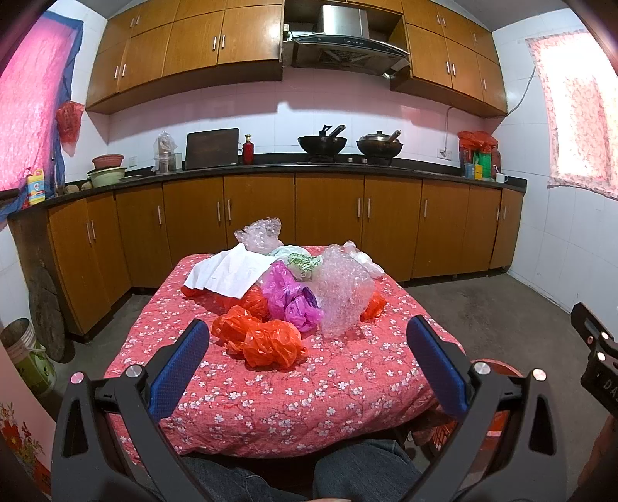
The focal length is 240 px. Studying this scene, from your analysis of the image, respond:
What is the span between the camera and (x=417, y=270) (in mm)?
1462

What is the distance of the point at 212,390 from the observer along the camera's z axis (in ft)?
0.773

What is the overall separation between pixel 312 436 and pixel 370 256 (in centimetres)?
123.4

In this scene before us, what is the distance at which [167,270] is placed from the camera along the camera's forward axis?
1.275m

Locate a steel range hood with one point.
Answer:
(344, 43)

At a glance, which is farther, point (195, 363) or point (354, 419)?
point (354, 419)

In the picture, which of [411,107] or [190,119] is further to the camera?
[411,107]

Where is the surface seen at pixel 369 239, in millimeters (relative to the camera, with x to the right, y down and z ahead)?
(354, -66, 1351)

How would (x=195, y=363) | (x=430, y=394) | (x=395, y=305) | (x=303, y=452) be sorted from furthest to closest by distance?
(x=395, y=305) > (x=430, y=394) > (x=303, y=452) > (x=195, y=363)

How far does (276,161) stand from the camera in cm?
165.0

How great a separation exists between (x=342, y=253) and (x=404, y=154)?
5.652 feet

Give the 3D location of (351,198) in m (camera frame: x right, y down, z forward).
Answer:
(0.235, -0.289, 1.260)

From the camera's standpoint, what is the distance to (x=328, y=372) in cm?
27.8

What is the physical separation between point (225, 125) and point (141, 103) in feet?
2.874

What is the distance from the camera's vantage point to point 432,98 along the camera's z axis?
1.564 metres

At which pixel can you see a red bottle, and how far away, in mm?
(248,150), 1550 mm

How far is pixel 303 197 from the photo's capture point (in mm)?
1231

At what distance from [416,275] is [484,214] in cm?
71.3

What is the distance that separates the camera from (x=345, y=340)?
13.36 inches

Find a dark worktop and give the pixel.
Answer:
(270,167)

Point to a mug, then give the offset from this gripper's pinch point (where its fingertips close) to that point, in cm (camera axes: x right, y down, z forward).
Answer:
(501, 178), offset (164.3, -65.8, 132.4)
